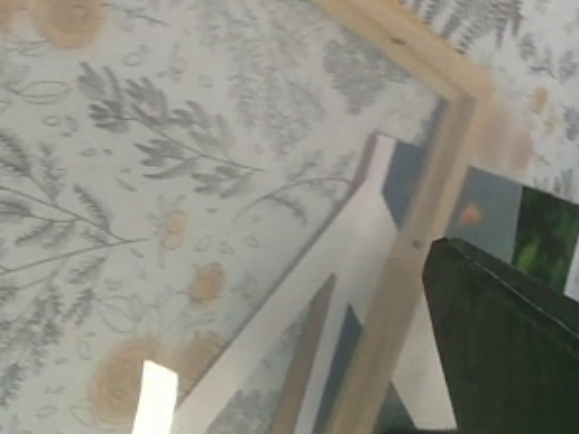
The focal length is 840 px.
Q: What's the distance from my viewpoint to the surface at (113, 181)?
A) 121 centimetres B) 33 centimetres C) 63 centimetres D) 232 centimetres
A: B
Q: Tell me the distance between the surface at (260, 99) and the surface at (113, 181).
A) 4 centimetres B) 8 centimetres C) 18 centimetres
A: B
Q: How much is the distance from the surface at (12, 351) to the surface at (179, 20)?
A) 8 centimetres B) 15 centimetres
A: B
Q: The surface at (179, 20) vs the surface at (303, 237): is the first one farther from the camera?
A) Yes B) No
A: B
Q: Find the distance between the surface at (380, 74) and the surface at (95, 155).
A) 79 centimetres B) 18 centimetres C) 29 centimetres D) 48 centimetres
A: B
